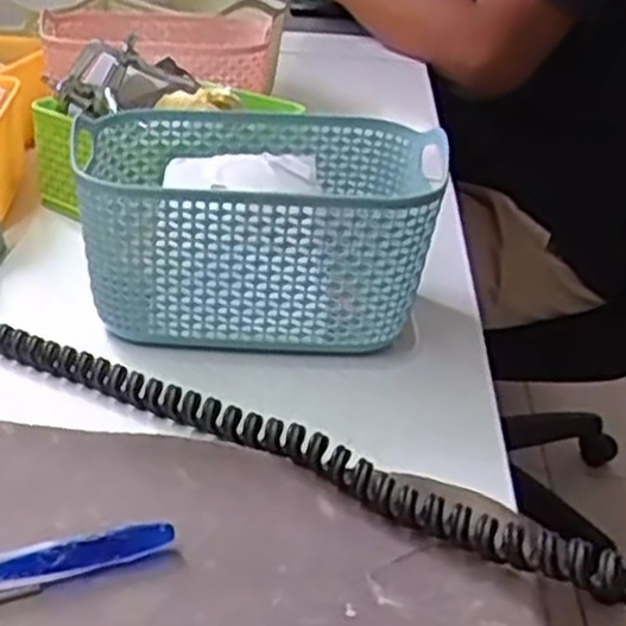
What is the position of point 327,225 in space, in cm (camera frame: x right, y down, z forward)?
(0.6, -3.7, 38.2)

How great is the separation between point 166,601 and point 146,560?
0.057 ft

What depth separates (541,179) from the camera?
3.868 ft

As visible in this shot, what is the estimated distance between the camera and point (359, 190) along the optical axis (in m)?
0.49

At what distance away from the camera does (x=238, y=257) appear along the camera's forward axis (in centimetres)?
38.9

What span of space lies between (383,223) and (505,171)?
32.22 inches

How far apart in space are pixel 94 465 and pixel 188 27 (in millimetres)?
488

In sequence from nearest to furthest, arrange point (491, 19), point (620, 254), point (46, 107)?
point (46, 107)
point (491, 19)
point (620, 254)

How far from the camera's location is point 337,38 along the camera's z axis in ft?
3.59

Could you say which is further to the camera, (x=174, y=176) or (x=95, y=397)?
(x=174, y=176)

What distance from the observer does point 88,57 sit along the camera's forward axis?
1.683ft

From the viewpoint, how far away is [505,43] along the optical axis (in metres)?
0.97

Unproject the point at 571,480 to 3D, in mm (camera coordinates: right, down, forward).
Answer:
(454, 297, 1657)

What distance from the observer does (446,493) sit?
1.122ft

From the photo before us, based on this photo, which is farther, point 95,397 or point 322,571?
point 95,397

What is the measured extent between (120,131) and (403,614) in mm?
289

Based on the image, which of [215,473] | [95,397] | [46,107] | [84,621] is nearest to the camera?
[84,621]

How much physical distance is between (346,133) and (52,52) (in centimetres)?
25.8

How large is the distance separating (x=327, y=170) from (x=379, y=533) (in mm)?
233

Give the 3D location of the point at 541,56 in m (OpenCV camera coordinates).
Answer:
(0.236, -0.268, 0.980)

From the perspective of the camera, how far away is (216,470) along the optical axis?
0.33 metres

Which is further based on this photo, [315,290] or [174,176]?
[174,176]

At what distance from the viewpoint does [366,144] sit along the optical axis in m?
0.48
